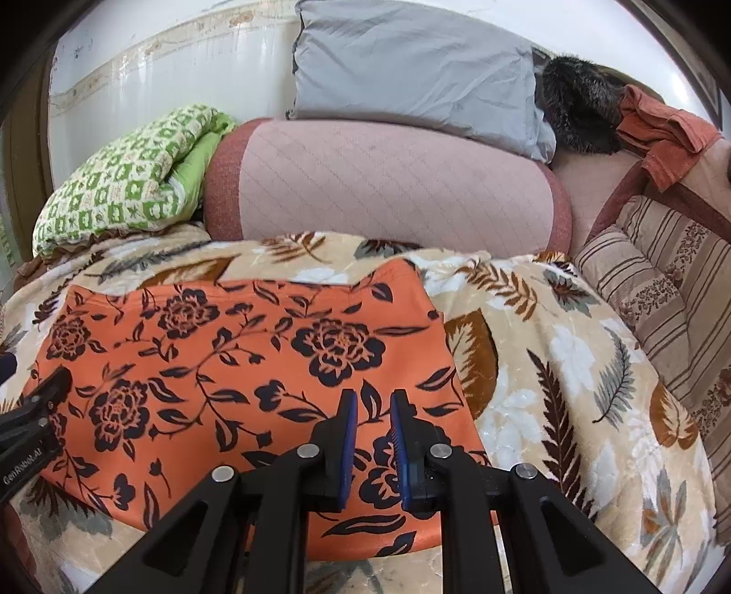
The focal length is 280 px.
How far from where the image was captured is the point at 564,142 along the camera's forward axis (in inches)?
20.02

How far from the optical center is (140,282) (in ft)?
1.000

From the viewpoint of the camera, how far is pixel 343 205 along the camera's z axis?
446 mm

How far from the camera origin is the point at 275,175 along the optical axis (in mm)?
413

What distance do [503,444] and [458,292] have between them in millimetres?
205

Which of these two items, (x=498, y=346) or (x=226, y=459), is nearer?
(x=226, y=459)

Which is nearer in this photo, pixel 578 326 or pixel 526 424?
pixel 526 424

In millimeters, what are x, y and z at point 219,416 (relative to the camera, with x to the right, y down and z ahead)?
(-110, 69, 176)

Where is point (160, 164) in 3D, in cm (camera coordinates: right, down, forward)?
(-36.5, -27.3, 32.8)

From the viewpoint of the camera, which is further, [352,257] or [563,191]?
[563,191]

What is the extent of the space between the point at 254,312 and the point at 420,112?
1.663 feet

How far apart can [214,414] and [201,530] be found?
0.514 feet

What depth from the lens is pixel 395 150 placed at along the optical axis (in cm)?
43.1

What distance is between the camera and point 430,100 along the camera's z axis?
43.7cm

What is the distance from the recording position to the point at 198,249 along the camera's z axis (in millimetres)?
394

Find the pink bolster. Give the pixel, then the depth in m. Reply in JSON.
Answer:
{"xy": [389, 183], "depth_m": 0.437}

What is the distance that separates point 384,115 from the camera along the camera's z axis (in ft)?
1.502

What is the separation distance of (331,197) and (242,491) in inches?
17.97

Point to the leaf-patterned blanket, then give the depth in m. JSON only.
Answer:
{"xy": [571, 366], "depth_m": 0.268}
